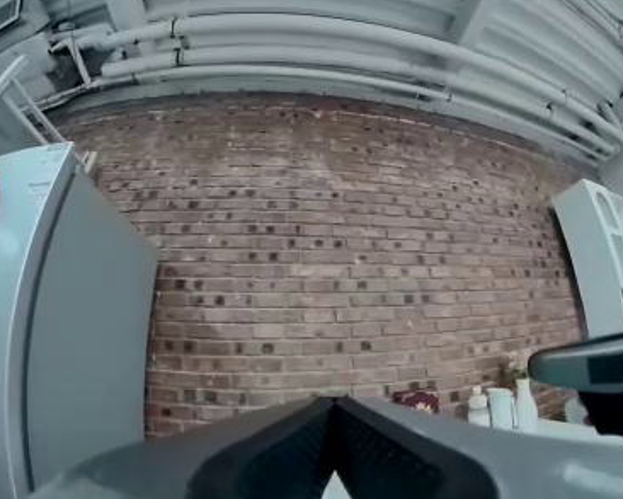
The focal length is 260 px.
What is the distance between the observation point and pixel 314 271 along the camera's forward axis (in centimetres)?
99.3

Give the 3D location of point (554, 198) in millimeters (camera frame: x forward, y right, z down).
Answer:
(1203, 1485, -342)

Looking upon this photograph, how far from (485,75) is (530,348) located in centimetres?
156.2

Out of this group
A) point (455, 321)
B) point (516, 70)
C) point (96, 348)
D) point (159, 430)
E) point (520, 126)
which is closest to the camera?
point (96, 348)

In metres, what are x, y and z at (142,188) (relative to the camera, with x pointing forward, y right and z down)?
(1.085, -0.793, -0.294)

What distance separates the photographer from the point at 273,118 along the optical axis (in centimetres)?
130.4

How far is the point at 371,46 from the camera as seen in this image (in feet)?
3.928

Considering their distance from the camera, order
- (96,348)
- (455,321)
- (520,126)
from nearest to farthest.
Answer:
1. (96,348)
2. (455,321)
3. (520,126)

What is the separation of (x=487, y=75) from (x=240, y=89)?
1.490 meters

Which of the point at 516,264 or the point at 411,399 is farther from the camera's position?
the point at 516,264

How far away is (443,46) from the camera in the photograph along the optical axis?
1.036 meters

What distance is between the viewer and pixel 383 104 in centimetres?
143.9

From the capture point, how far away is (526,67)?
50.61 inches

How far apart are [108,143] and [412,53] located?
1753mm

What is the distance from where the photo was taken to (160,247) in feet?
3.223

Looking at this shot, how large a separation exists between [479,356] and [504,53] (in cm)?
193.0

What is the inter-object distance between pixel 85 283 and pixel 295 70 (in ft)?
4.314

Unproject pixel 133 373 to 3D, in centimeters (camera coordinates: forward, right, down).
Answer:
(66.9, -56.4, 38.1)

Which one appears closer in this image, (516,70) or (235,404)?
(235,404)

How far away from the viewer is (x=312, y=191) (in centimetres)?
113.5

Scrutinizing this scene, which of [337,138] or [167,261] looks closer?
[167,261]

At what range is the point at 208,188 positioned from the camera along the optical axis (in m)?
1.106

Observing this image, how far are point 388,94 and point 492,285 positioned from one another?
1.272 m
